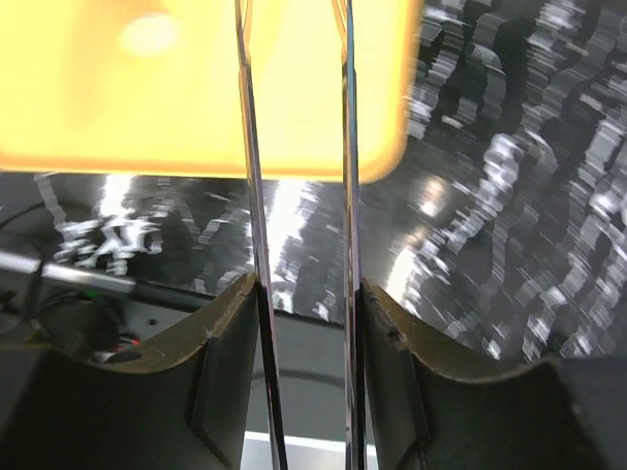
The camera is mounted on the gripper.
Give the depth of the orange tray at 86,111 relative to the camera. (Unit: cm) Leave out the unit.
27.3
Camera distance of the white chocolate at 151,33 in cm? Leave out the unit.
26.5
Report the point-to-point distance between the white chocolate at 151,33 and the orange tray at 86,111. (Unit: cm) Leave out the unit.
6.9
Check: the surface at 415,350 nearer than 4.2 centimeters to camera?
no
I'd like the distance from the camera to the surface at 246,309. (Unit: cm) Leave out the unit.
12.2
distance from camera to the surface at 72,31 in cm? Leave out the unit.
25.9
